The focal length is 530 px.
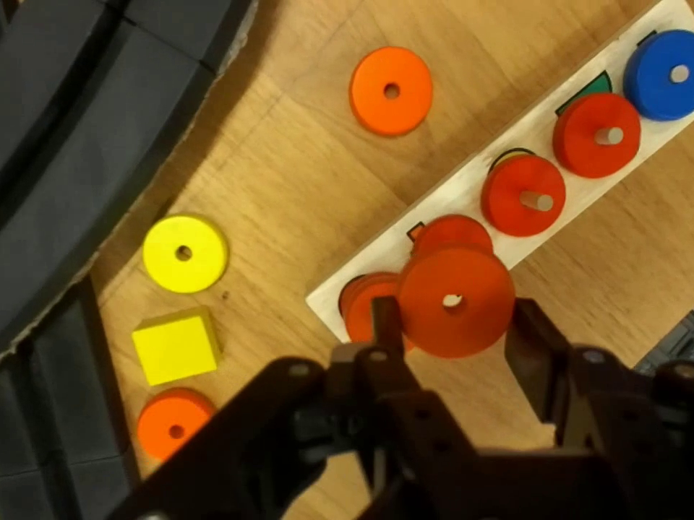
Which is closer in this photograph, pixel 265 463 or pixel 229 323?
pixel 265 463

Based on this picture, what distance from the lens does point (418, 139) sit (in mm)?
247

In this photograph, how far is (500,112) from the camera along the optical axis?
0.808 feet

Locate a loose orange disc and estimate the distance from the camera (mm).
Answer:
(375, 105), 232 mm

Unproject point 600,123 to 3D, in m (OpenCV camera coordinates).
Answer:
(0.109, -0.059, 0.226)

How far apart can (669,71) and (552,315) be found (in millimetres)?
123

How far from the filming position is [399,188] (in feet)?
0.823

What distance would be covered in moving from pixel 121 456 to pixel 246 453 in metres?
0.199

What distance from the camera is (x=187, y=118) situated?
201 mm

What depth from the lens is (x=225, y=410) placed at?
0.343 feet

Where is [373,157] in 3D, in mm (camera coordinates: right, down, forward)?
(12, -48, 247)

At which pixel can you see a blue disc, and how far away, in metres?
(661, 87), 0.225 metres

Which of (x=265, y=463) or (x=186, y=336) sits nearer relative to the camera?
(x=265, y=463)

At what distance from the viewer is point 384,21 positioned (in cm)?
23.5

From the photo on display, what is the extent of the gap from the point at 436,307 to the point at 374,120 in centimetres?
10.3

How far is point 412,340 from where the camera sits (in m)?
0.167

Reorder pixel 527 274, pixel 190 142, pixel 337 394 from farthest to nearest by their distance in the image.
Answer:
pixel 527 274
pixel 190 142
pixel 337 394

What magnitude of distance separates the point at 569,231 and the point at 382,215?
0.309 feet

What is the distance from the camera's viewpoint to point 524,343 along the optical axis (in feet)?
0.504

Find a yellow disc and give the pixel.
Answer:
[183, 274]

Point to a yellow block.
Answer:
[176,346]
